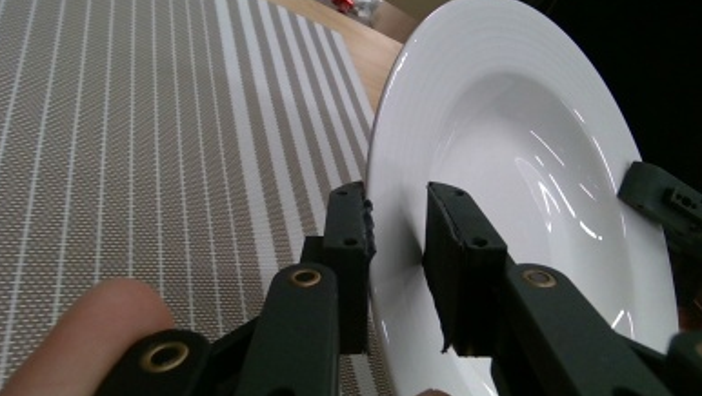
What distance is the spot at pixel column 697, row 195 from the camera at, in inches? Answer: 7.9 inches
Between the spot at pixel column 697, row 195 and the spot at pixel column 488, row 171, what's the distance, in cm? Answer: 12.2 centimeters
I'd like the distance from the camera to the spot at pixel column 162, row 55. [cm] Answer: 26.4 centimeters
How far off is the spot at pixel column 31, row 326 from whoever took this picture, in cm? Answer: 14.7 centimeters
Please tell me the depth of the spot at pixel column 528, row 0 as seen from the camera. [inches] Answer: 54.3 inches
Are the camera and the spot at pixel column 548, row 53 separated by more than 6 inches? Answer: Yes
